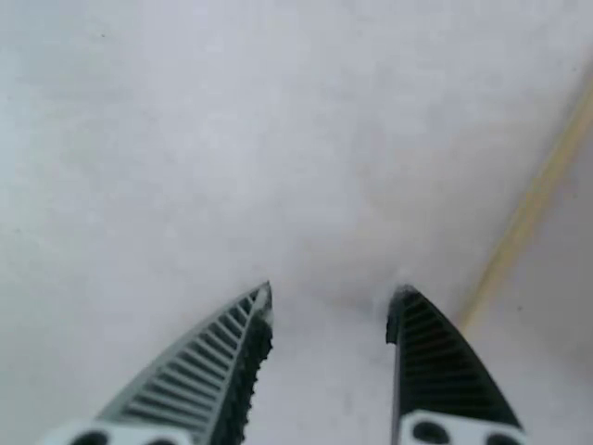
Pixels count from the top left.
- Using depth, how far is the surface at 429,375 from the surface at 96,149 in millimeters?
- Estimated: 118mm.
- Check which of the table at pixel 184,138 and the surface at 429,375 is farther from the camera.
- That's the table at pixel 184,138.
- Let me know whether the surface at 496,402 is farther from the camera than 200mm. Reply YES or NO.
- NO.
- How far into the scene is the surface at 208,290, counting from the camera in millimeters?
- I'd estimate 142mm.
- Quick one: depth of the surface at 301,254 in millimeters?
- Depth: 135mm.
